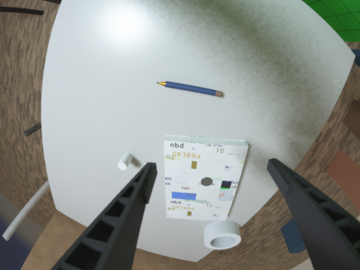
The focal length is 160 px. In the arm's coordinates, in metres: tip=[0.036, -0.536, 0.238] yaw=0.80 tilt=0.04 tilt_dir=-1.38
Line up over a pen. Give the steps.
Pen: at (191, 88)
Going straight down, the gripper lands at: (203, 98)
Offset right in the picture ≈ -0.021 m
Offset up in the picture ≈ 0.020 m
Picture right, in the arm's axes = (cos(yaw), sin(yaw)) = (cos(0.80), sin(0.80)) = (0.697, 0.717)
Picture up, in the arm's axes = (-sin(yaw), cos(yaw)) = (-0.717, 0.697)
Move = offset right × picture right + offset up × picture up = -0.021 × (0.697, 0.717) + 0.020 × (-0.717, 0.697) = (-0.029, -0.001) m
Target = tip + move = (0.036, -0.536) + (-0.029, -0.001) = (0.007, -0.537) m
Length of the move = √((-0.029)² + (-0.001)²) = 0.029 m
Lined up before the move (within 0.02 m)? 0.029 ≥ 0.02, so no
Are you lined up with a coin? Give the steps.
Coin: at (206, 181)
Going straight down, the gripper lands at: (203, 98)
Offset right in the picture ≈ 0.007 m
Offset up in the picture ≈ -0.168 m
Picture right, in the arm's axes = (cos(yaw), sin(yaw)) = (cos(0.80), sin(0.80)) = (0.697, 0.717)
Picture up, in the arm's axes = (-sin(yaw), cos(yaw)) = (-0.717, 0.697)
Move = offset right × picture right + offset up × picture up = 0.007 × (0.697, 0.717) + (-0.168) × (-0.717, 0.697) = (0.125, -0.112) m
Target = tip + move = (0.036, -0.536) + (0.125, -0.112) = (0.161, -0.648) m
Length of the move = √(0.125² + (-0.112)²) = 0.168 m
Lined up (within 0.02 m)? 0.168 ≥ 0.02, so no
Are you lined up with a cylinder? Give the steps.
Cylinder: at (125, 161)
Going straight down, the gripper lands at: (203, 98)
Offset right in the picture ≈ -0.159 m
Offset up in the picture ≈ -0.116 m
Picture right, in the arm's axes = (cos(yaw), sin(yaw)) = (cos(0.80), sin(0.80)) = (0.697, 0.717)
Picture up, in the arm's axes = (-sin(yaw), cos(yaw)) = (-0.717, 0.697)
Move = offset right × picture right + offset up × picture up = -0.159 × (0.697, 0.717) + (-0.116) × (-0.717, 0.697) = (-0.028, -0.195) m
Target = tip + move = (0.036, -0.536) + (-0.028, -0.195) = (0.008, -0.731) m
Length of the move = √((-0.028)² + (-0.195)²) = 0.197 m
Lined up (within 0.02 m)? 0.197 ≥ 0.02, so no
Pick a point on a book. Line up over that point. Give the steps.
Book: at (199, 165)
Going straight down, the gripper lands at: (203, 98)
Offset right in the picture ≈ -0.009 m
Offset up in the picture ≈ -0.127 m
Picture right, in the arm's axes = (cos(yaw), sin(yaw)) = (cos(0.80), sin(0.80)) = (0.697, 0.717)
Picture up, in the arm's axes = (-sin(yaw), cos(yaw)) = (-0.717, 0.697)
Move = offset right × picture right + offset up × picture up = -0.009 × (0.697, 0.717) + (-0.127) × (-0.717, 0.697) = (0.085, -0.095) m
Target = tip + move = (0.036, -0.536) + (0.085, -0.095) = (0.121, -0.631) m
Length of the move = √(0.085² + (-0.095)²) = 0.127 m
Lined up before the move (within 0.02 m)? 0.127 ≥ 0.02, so no
